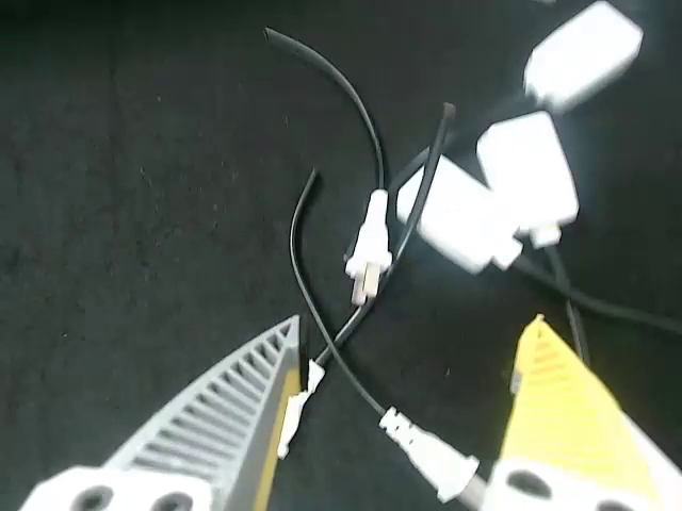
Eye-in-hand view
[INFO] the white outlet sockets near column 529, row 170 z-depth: 8.5 inches
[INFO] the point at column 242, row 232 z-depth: 9.3 inches
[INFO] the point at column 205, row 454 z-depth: 3.3 inches
